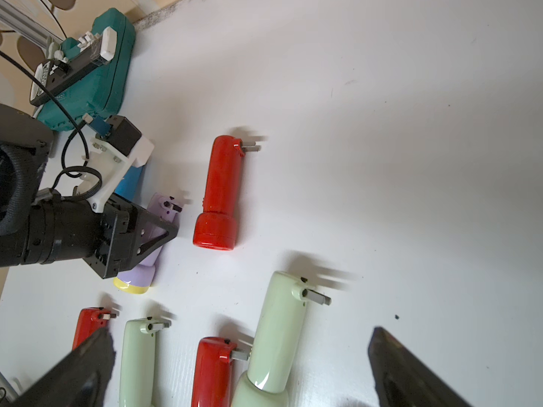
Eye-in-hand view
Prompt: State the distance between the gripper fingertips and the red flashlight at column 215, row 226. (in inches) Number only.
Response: 6.7

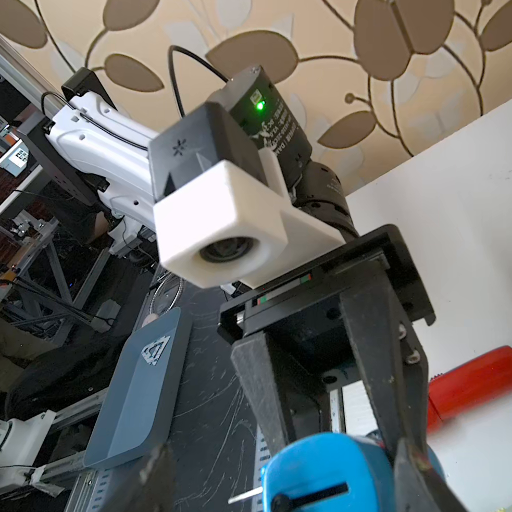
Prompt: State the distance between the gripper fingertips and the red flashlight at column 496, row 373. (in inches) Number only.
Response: 11.7

